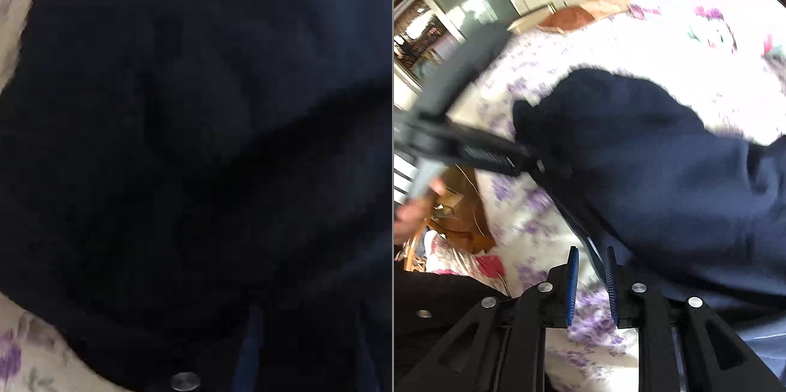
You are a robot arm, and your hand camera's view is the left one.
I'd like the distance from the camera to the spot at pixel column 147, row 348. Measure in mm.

Around 140 millimeters.

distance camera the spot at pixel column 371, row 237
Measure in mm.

124 millimeters from the camera.

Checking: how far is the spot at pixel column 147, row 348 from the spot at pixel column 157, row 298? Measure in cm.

Around 2.2 centimeters.

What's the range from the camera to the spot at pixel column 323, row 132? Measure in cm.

It's about 13.7 centimeters away.

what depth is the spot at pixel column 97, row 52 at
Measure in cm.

Around 14.8 centimeters.

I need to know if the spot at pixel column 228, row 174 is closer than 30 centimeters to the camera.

Yes.

